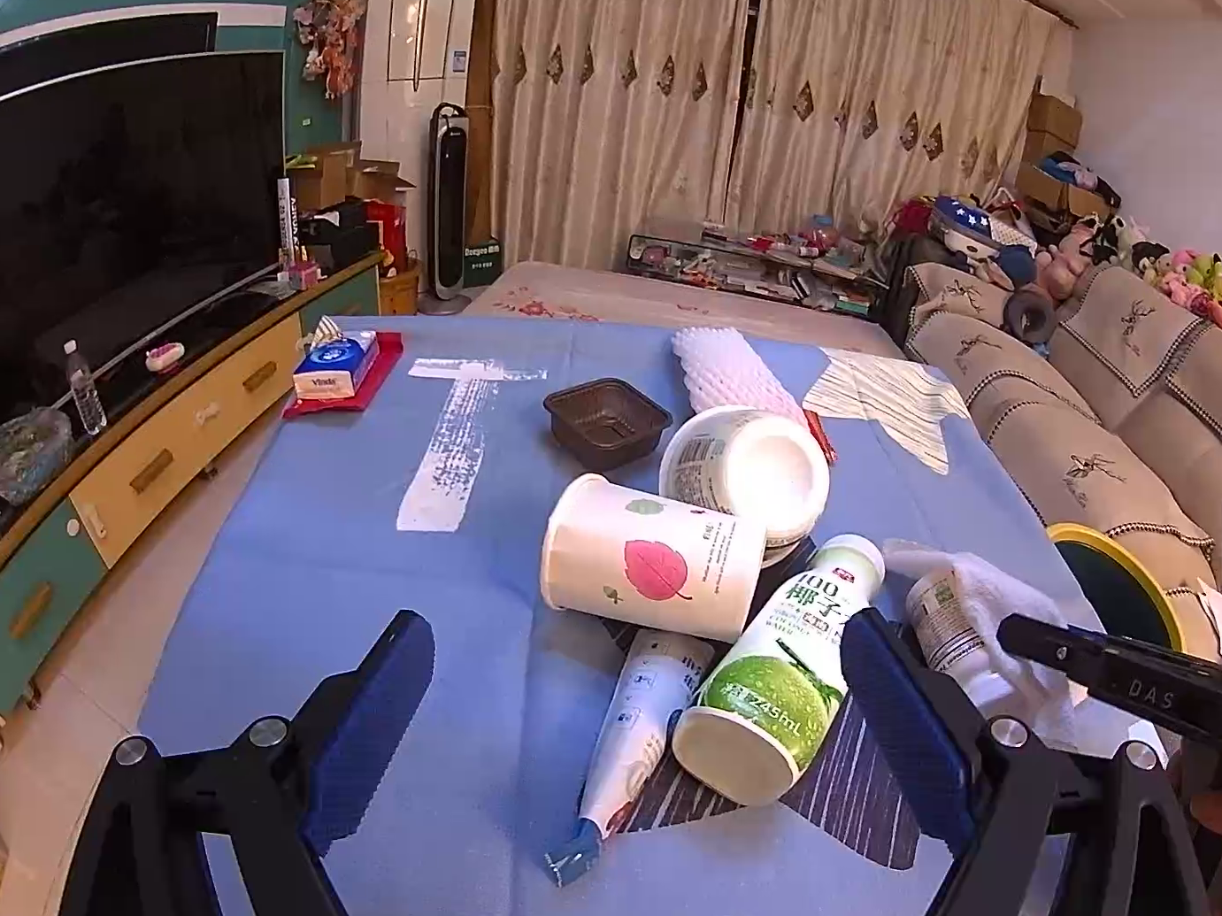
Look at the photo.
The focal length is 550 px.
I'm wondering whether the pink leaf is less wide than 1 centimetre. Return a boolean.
False
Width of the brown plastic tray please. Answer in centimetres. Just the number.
7.8
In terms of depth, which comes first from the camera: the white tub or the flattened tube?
flattened tube
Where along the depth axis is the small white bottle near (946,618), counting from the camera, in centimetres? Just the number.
23.5
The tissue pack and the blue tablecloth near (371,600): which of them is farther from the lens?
tissue pack
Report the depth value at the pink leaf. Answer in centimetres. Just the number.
21.6
